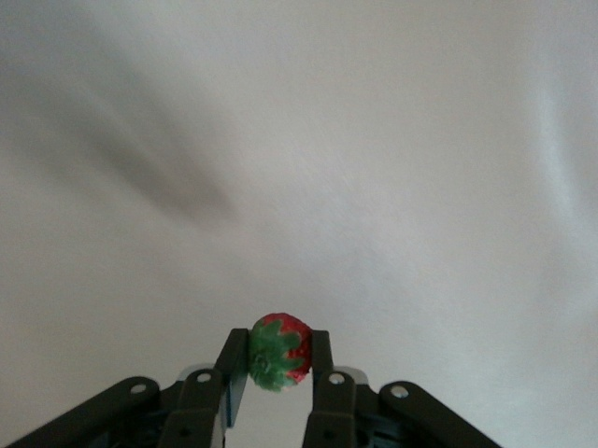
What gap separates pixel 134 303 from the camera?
0.26m

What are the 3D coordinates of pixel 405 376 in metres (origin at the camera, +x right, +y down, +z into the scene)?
(0.099, 0.143, 0.347)

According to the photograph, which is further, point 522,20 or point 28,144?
point 522,20

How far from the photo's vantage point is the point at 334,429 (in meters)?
0.09

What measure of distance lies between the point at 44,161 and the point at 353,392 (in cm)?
22.0

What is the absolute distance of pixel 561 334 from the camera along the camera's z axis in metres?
0.37

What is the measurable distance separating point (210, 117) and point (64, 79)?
8.2cm

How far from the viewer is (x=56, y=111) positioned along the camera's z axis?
8.20 inches

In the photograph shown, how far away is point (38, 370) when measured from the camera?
26.5 centimetres

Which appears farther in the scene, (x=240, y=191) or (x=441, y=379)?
(x=441, y=379)

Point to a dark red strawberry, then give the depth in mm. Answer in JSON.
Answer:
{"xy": [291, 338], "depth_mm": 147}

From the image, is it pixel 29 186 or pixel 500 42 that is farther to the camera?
pixel 500 42

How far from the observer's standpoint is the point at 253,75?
223mm

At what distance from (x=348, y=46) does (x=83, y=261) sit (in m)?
0.23

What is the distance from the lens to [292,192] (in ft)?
0.84

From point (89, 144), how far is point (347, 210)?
0.574 ft

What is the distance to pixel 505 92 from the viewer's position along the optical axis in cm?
26.2

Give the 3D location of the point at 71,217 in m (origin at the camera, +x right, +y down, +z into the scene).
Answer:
(-0.148, -0.007, 0.231)
